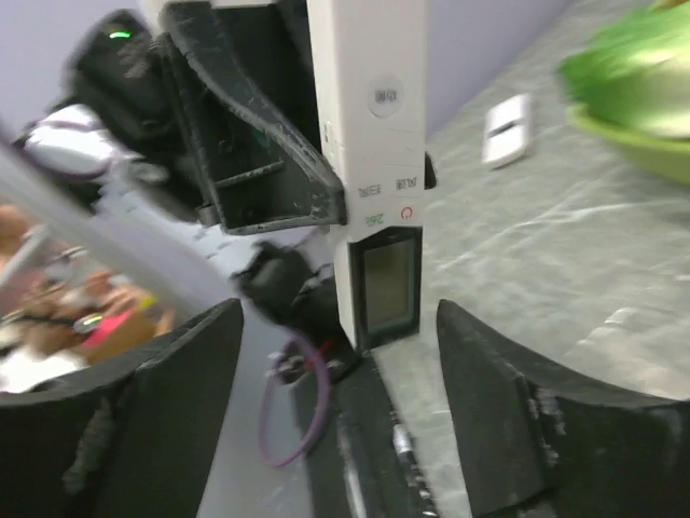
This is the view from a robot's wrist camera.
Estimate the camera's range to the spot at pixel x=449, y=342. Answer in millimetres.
130mm.

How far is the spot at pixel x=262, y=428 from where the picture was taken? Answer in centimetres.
54.4cm.

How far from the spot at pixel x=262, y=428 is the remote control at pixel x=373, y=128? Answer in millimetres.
506mm.

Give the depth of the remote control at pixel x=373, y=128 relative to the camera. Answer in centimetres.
12.8cm.

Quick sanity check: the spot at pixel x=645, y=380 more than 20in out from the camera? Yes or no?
No.

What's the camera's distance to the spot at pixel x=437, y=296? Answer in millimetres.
485mm.

